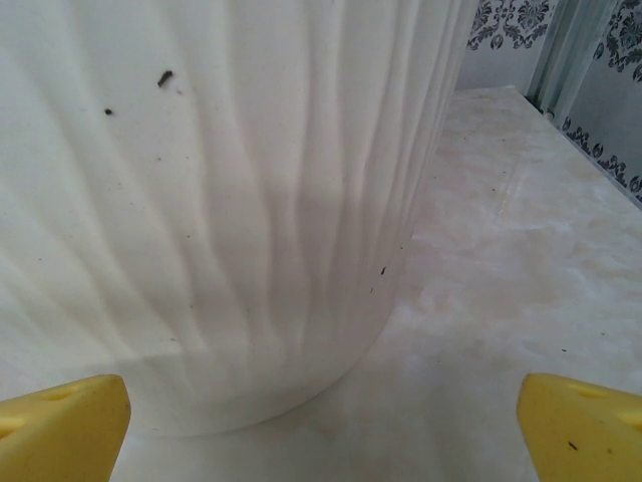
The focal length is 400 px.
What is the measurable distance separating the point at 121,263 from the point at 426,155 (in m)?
0.096

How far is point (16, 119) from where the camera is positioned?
0.061 metres

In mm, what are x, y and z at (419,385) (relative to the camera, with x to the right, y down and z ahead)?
(47, 67, 189)

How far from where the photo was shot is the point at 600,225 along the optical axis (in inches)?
10.58

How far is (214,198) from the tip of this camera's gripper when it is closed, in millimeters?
52

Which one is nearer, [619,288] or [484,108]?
[619,288]

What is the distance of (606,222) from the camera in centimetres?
27.0

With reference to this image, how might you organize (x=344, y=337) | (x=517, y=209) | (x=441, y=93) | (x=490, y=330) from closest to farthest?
(x=441, y=93) < (x=344, y=337) < (x=490, y=330) < (x=517, y=209)

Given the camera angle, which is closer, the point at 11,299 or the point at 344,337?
the point at 11,299

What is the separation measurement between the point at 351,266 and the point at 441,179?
0.208 m

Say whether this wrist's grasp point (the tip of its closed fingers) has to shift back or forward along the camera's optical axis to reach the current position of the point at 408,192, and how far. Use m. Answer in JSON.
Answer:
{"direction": "forward", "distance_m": 0.038}

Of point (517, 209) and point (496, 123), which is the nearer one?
point (517, 209)

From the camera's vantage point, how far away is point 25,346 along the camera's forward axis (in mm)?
115

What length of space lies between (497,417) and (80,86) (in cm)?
19.4

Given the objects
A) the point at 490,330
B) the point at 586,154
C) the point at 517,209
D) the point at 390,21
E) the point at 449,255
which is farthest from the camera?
the point at 586,154

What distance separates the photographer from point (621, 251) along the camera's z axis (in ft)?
0.822

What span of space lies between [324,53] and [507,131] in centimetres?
34.5

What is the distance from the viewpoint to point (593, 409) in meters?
0.071

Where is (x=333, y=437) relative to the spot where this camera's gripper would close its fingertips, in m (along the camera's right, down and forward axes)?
(0.005, 0.049, 0.079)

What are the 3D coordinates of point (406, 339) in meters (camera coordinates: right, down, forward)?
(0.045, 0.050, 0.207)

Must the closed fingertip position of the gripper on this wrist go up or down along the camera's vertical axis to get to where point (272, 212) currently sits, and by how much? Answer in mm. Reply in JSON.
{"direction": "up", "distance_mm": 43}

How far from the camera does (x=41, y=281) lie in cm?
9.0

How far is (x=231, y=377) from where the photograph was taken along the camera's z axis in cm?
14.1

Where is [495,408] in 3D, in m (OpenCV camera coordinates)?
(0.080, 0.075, 0.180)

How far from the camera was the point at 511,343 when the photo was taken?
0.204 meters

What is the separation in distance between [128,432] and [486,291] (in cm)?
19.6

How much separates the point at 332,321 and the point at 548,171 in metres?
0.262
